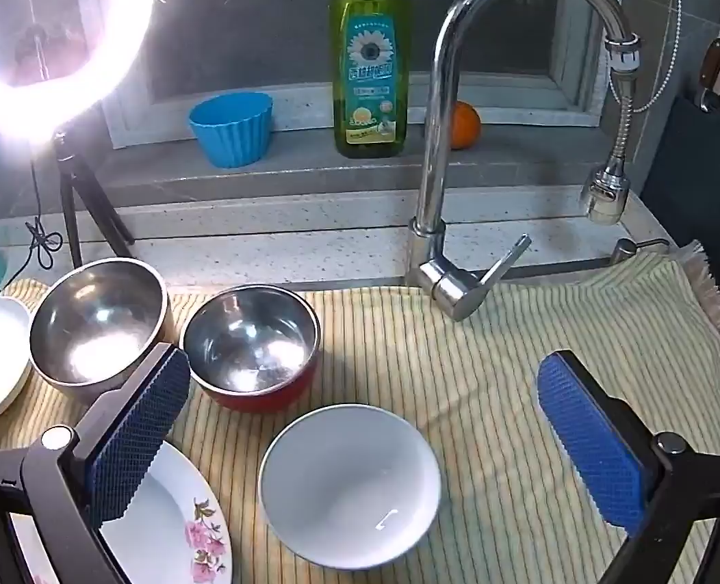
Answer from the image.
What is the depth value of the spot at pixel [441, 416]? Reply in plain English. Its depth is about 32.7 centimetres.
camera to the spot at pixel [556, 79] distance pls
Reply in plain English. I'd estimate 58.0 centimetres.
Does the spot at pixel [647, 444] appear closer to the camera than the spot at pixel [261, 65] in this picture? yep
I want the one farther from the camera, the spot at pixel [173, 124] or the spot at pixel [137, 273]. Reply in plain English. It would be the spot at pixel [173, 124].
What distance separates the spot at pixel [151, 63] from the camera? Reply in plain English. Around 48.9 centimetres.
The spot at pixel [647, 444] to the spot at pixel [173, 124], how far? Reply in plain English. ~64.9 centimetres
